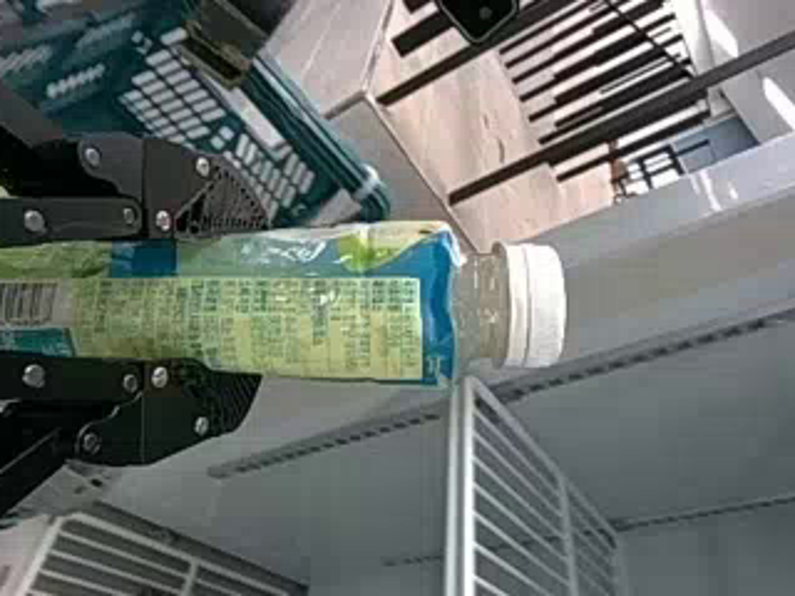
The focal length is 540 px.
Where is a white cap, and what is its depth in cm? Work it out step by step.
Position in the image: (537, 304)
Opposite edges: (510, 306), (565, 303)
Size in the image = sqrt((565 - 510)^2 + (306 - 303)^2) = 55 px
Physical size ≈ 1.5 cm
Depth = focal length * physical size / size in the image = 540 * 1.5 / 55 = 14.7 cm
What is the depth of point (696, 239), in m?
0.279
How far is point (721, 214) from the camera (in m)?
0.270
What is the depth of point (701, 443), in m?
0.425
